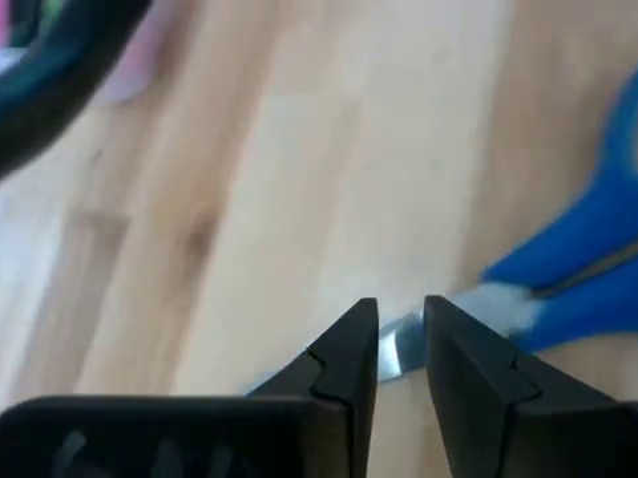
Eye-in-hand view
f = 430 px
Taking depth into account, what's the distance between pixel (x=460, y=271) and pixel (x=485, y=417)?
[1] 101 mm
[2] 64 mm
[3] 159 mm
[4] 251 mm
2
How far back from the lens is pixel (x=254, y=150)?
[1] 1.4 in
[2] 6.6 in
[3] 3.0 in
2
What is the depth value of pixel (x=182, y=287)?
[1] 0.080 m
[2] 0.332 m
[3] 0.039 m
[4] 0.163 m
4
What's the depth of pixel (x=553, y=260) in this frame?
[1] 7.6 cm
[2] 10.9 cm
2
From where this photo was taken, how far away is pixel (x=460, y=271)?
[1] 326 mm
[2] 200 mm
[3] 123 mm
3
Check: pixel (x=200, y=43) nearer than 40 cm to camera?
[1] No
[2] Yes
2
